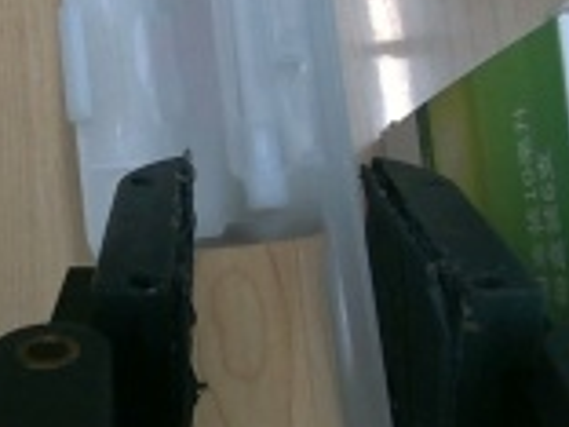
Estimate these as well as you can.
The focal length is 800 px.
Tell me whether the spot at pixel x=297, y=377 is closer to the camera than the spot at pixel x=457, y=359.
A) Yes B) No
B

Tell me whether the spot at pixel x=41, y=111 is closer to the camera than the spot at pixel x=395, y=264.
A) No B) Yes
A

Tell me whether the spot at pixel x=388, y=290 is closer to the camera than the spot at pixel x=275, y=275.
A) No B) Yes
B

